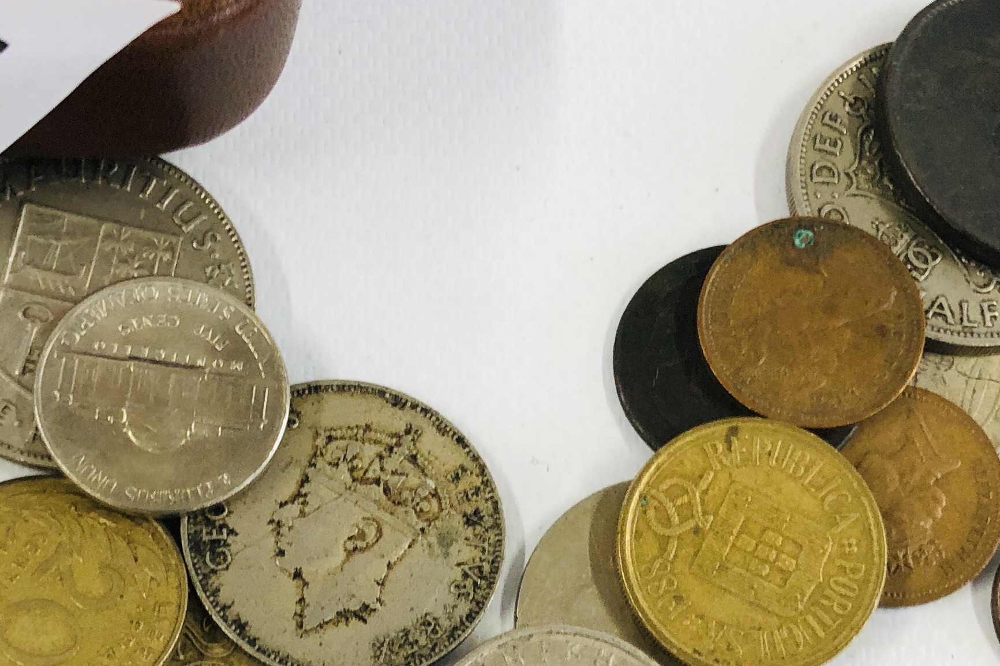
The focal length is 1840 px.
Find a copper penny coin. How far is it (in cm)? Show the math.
Location: (811, 323)
Edge pixels: (701, 293), (922, 353)
Size in pixels = sqrt((922 - 701)^2 + (353 - 293)^2) = 229 px
Physical size: about 2.1 cm
Distance from the camera = focal length * physical size / size in pixels = 1840 * 2.1 / 229 = 16.9 cm
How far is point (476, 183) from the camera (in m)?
0.176
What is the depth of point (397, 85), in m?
0.177
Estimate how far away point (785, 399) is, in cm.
16.4
